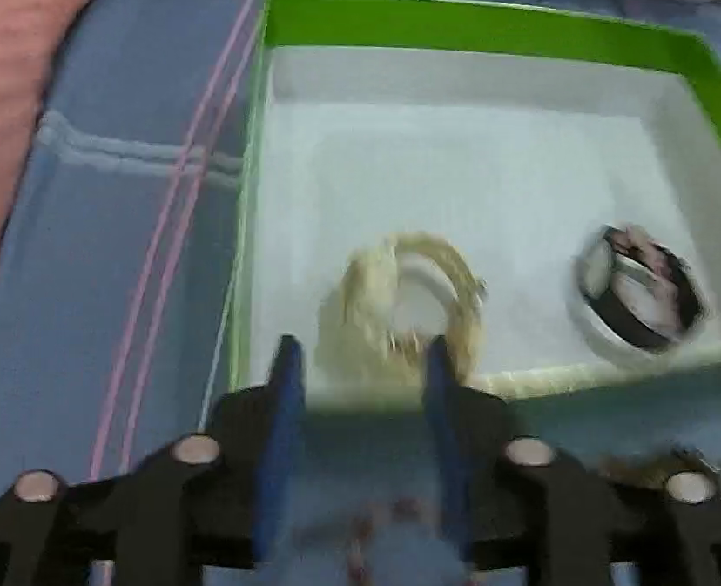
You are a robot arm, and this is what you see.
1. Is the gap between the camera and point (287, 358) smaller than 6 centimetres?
No
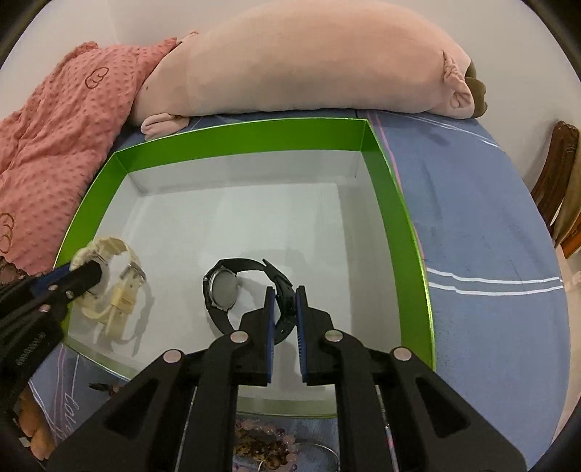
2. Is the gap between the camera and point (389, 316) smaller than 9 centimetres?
No
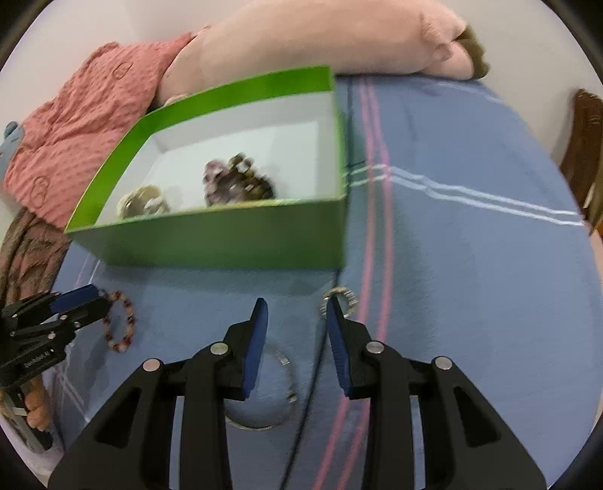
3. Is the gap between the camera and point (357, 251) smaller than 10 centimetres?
No
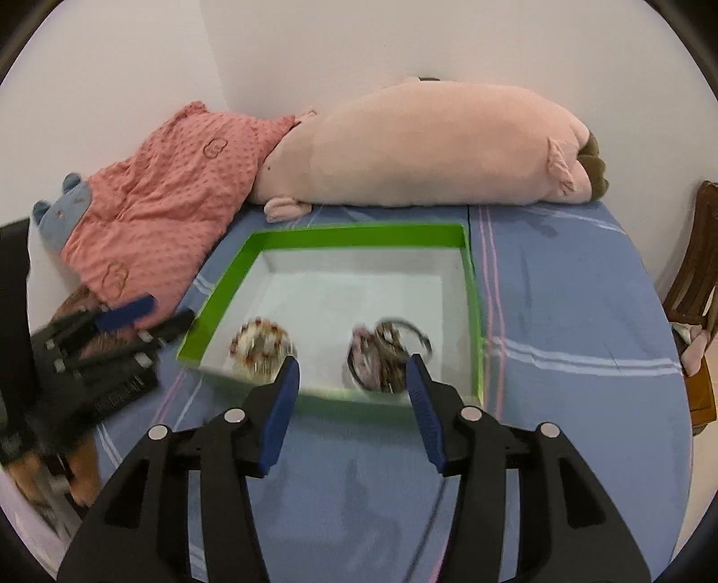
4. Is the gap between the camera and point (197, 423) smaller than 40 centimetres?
Yes
